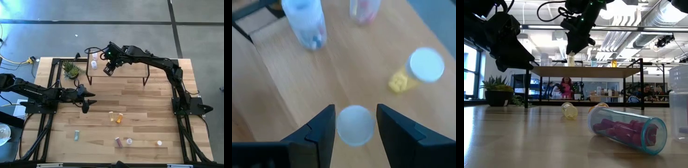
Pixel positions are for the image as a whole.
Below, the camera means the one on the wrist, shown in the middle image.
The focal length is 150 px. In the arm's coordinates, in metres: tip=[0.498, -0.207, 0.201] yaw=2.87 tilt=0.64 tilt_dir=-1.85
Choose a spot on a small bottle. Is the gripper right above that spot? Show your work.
Small bottle: pixel (354, 125)
Where the gripper would land: (359, 109)
Offset right in the picture ≈ -0.004 m
Offset up in the picture ≈ -0.011 m
Picture right, in the arm's axes = (cos(yaw), sin(yaw)) = (cos(2.87), sin(2.87)) = (-0.963, 0.268)
Picture up, in the arm's axes = (-sin(yaw), cos(yaw)) = (-0.268, -0.963)
Move = offset right * picture right + offset up * picture up = -0.004 * (-0.963, 0.268) + (-0.011) * (-0.268, -0.963) = (0.007, 0.010) m
New position = tip + move = (0.498, -0.207) + (0.007, 0.010) = (0.505, -0.197) m
Distance to move = sqrt(0.007^2 + 0.010^2) = 0.012 m
Lined up (within 0.02 m)? 0.012 < 0.02, so yes
